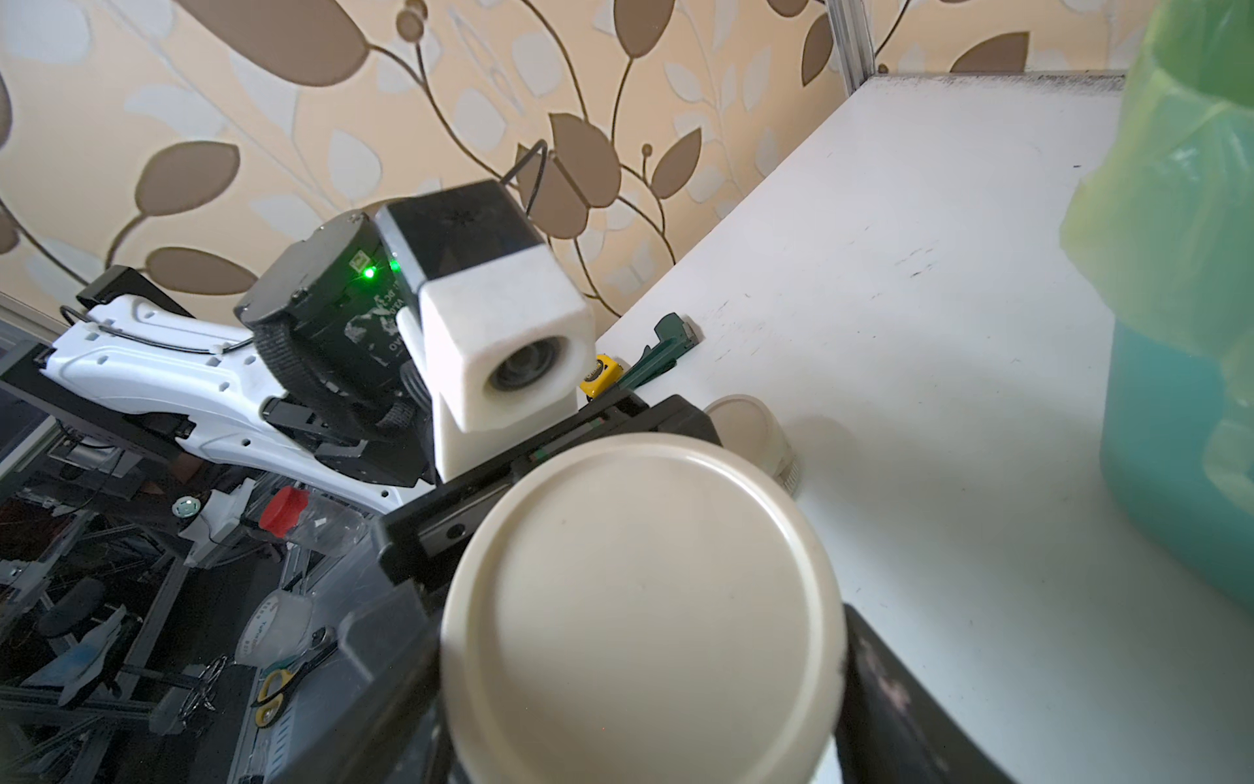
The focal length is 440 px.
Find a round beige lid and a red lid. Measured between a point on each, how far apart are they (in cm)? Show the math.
Round beige lid: pixel (642, 646), depth ≈ 8.3 cm
Red lid: pixel (289, 502), depth ≈ 70.6 cm
Gap across the image ≈ 57.7 cm
Depth gap = 70.6 - 8.3 = 62.3 cm
Distance = √(gap across the image² + depth gap²) = √(57.7² + 62.3²) = 84.9 cm
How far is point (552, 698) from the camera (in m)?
0.081
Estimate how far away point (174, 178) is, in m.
0.474
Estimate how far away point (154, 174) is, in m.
0.466
